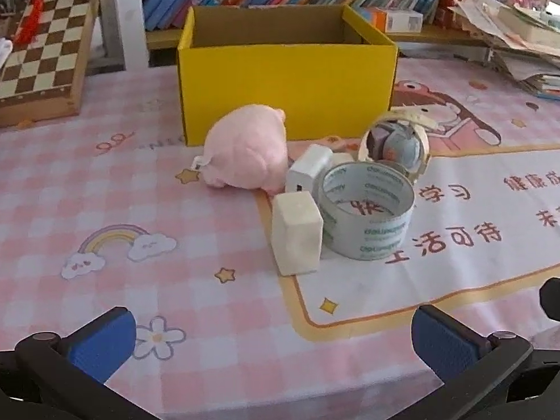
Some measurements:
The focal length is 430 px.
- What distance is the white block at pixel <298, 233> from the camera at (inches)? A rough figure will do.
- about 12in
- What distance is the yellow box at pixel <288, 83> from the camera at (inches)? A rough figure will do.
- about 18in
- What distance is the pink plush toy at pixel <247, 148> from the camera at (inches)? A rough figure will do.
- about 15in
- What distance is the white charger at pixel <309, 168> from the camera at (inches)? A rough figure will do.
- about 15in
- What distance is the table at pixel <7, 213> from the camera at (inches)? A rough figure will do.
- about 15in
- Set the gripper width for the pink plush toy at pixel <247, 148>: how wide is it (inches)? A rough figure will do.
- about 3in
